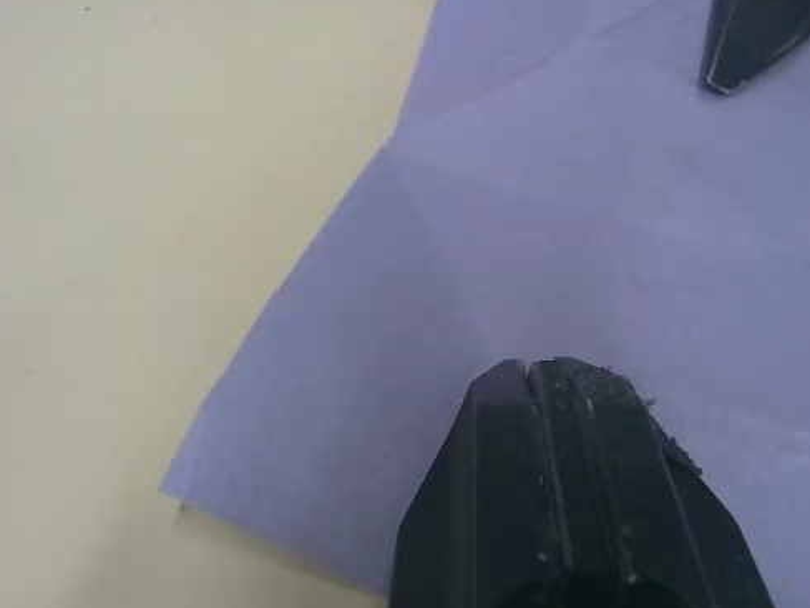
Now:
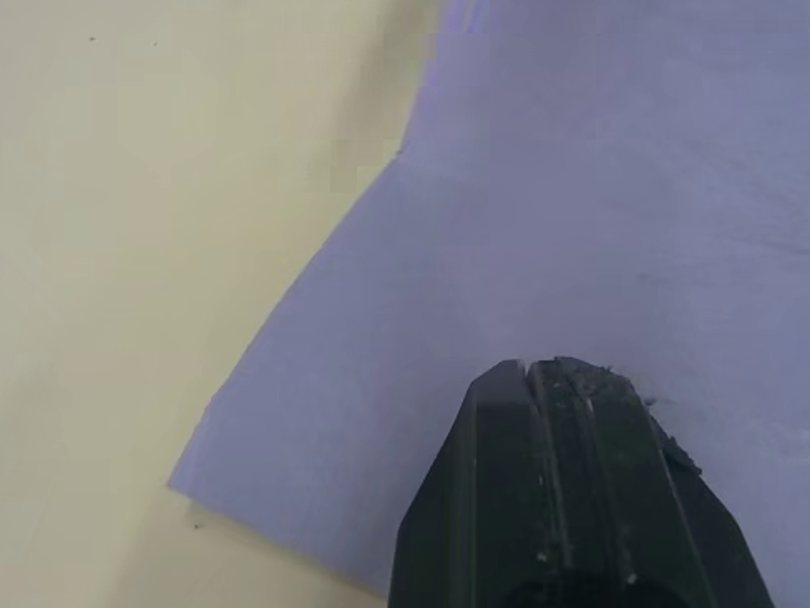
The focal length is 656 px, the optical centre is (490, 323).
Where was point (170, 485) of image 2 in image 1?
[163, 489]
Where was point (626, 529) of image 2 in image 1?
on the gripper
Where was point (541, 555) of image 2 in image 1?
on the gripper
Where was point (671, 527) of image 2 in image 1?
on the gripper
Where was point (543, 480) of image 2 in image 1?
on the gripper
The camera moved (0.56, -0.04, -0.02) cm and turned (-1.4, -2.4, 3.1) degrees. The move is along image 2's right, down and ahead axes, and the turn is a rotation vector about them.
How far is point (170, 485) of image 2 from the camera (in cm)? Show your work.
Match in image 1: (163, 489)
Lens distortion: small
Without the rotation = (163, 489) rotated by (1.4, 2.4, -3.1) degrees = (207, 485)
Parallax in x = 207 - 170 = 37 px
Pixels from centre = 207 - 490 = -283 px
Depth = (focal length * move right - pixels from centre * move ahead) / parallax = (656 * 0.56 - (-283) * (-0.02)) / 37 = (367.36 - 5.66) / 37 = 361.7 / 37 = 9.8 cm
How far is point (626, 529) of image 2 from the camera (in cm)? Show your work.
Match in image 1: it moves with the camera, so can't triangulate
Estimated depth ≈ 5.9 cm
